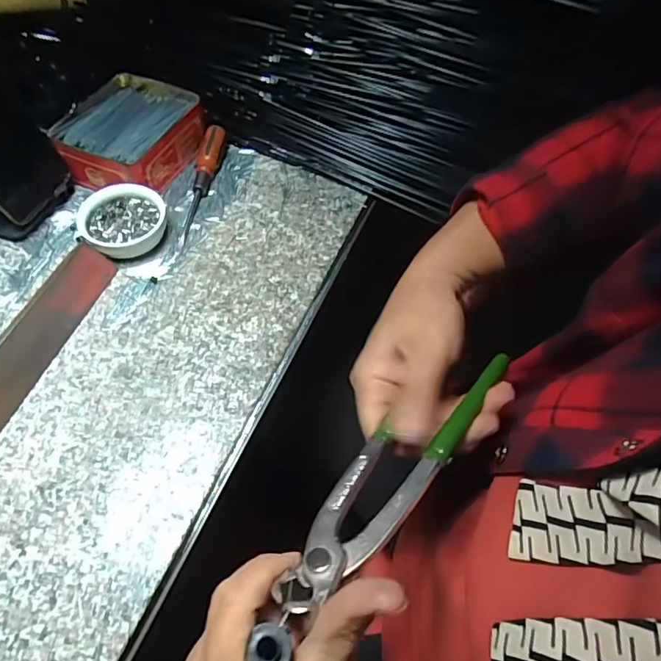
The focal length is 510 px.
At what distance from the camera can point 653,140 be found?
0.33 meters

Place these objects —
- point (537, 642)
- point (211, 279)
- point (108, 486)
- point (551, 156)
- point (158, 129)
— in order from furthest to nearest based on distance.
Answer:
point (158, 129)
point (211, 279)
point (551, 156)
point (108, 486)
point (537, 642)

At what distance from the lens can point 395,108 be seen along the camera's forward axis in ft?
1.73

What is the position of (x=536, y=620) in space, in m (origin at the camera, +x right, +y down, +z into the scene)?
(0.094, 0.133, 0.236)

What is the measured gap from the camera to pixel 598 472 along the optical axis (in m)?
0.24

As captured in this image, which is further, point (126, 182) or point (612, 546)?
point (126, 182)

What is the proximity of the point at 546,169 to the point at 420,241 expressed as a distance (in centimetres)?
40.2

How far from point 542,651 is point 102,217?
440 mm

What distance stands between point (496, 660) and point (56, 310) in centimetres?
36.4

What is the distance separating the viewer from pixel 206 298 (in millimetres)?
416

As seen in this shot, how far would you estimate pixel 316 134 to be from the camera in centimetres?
52.6

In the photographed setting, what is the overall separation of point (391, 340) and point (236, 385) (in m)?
0.13

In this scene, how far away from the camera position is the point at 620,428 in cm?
24.4

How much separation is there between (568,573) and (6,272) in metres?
0.46

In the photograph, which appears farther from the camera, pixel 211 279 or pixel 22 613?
pixel 211 279

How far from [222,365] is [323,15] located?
393 mm

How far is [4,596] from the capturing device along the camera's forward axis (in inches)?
11.07

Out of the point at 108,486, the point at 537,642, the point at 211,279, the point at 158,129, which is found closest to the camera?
the point at 537,642

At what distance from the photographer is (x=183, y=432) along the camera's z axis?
0.35 m

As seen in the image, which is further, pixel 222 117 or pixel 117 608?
pixel 222 117

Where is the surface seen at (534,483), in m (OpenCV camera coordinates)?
(0.106, 0.080, 0.270)

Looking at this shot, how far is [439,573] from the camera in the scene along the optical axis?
0.33m

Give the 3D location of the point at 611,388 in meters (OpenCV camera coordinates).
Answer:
(0.136, 0.028, 0.256)
